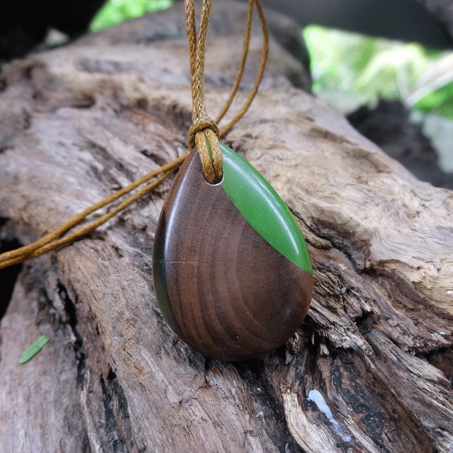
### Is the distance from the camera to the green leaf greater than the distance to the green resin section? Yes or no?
Yes.

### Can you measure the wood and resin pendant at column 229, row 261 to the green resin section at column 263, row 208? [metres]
Best guess: 0.012 m.

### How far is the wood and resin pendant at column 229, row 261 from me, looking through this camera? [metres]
0.080 m or so.

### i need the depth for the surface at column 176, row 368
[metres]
I'd say 0.087 m.

